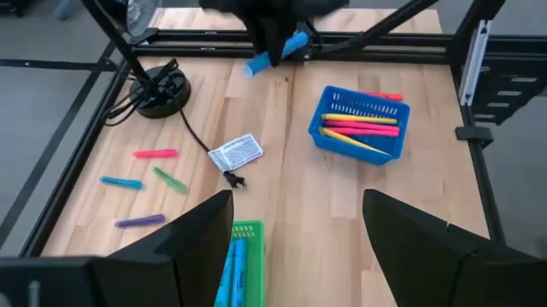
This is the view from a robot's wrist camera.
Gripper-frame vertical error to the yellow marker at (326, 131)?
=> The gripper should go 7.5 centimetres down.
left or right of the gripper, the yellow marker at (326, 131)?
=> I'd say right.
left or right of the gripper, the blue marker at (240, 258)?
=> I'd say left.
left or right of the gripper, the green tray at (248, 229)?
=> I'd say left.
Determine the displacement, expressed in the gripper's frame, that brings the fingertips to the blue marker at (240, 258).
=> Shift 6.4 centimetres left, 23.3 centimetres down and 24.2 centimetres forward.
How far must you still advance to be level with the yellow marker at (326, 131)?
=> Around 39.4 centimetres forward.
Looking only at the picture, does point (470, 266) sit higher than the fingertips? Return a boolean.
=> False.
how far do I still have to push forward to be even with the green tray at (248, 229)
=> 25.9 centimetres in the pointing direction.
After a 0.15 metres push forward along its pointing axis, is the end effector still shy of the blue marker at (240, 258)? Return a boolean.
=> True
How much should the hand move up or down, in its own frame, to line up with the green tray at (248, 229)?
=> The TCP, moving up or down in the gripper's own frame to center on the green tray at (248, 229), needs to go 19.3 centimetres down.
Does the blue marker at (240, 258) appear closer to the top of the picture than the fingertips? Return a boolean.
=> False.
